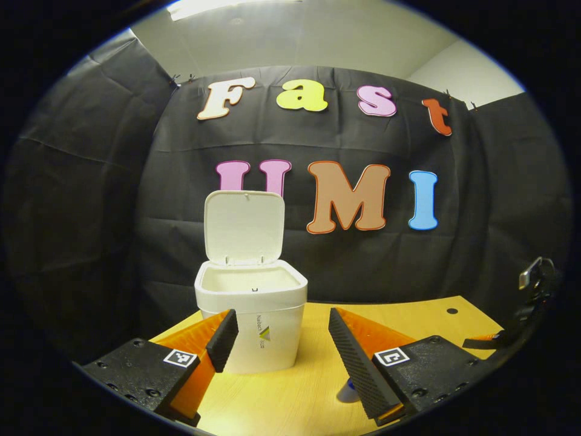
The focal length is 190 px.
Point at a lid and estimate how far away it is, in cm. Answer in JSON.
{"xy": [243, 212], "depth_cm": 43.1}
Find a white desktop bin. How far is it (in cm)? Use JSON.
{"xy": [249, 282], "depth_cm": 44.9}
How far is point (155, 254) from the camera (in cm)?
74.3
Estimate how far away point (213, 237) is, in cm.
42.0
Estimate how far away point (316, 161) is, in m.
0.639
